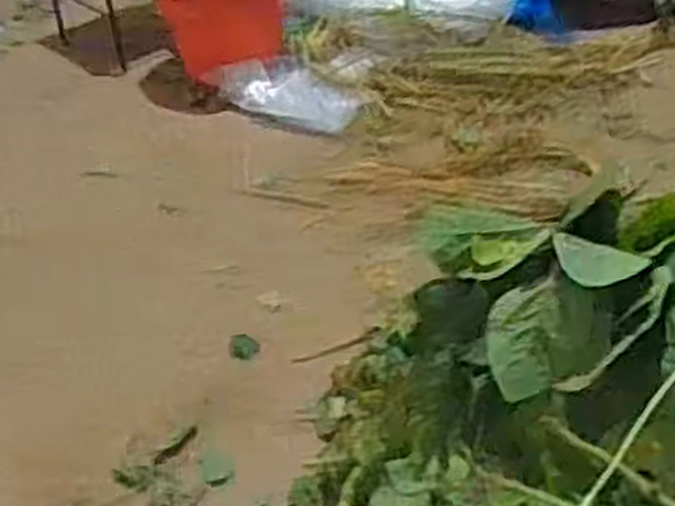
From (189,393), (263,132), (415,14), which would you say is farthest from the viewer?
(415,14)

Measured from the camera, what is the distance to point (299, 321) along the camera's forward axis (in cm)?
119.7

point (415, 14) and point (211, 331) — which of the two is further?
point (415, 14)

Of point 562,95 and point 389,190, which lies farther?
point 562,95

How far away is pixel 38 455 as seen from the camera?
3.485 ft

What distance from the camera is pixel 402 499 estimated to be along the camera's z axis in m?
0.785

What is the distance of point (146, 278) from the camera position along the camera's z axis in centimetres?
129.2

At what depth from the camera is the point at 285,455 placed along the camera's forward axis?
3.403ft

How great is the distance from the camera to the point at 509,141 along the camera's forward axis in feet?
4.846

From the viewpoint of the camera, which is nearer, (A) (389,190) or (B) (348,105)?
(A) (389,190)

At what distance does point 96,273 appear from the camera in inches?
52.13

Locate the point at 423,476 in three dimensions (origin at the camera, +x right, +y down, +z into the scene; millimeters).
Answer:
(68, 179, 792)

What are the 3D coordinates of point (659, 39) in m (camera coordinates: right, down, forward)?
(0.544, -0.360, 1.665)

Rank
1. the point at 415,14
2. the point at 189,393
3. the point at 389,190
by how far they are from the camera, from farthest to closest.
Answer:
the point at 415,14, the point at 389,190, the point at 189,393

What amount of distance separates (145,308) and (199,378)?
153 millimetres

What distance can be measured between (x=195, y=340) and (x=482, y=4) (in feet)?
3.019

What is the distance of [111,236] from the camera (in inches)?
54.61

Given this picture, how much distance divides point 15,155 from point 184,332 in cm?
57.3

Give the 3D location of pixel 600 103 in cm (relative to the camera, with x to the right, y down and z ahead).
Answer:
(42.1, -24.0, 158.1)

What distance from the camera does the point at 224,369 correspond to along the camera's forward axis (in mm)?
1149

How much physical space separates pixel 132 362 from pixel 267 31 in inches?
29.61

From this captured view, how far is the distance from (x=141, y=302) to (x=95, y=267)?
0.119 meters

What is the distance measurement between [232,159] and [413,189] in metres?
0.293
